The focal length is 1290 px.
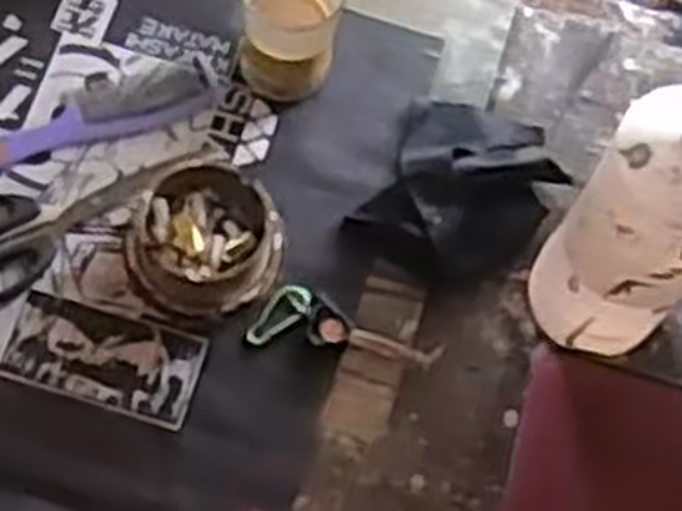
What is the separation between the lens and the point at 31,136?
0.862 m

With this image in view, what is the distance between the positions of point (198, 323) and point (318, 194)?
0.121 metres

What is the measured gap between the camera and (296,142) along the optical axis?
87.2cm

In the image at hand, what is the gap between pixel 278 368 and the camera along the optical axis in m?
0.811

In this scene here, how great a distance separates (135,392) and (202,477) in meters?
0.069

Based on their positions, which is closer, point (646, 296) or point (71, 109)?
point (646, 296)

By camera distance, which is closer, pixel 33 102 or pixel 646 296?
pixel 646 296

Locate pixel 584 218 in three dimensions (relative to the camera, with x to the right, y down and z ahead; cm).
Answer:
(13.5, -2.1, 73.9)

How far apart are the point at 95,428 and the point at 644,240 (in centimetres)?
34.3

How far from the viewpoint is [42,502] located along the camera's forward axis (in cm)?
77.3

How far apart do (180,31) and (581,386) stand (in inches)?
14.39

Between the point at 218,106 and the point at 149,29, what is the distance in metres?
0.079

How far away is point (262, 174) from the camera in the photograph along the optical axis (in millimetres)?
867

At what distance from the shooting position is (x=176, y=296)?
2.623ft

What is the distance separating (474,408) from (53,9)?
40.0cm

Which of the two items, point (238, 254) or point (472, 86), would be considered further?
point (472, 86)

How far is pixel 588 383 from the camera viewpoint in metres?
0.800

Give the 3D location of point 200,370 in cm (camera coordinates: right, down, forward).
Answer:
(-8.9, 7.2, 80.7)

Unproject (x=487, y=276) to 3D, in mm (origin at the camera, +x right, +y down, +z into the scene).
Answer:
(92, 13, 841)

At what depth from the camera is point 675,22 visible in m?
1.120

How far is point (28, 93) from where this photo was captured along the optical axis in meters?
0.874
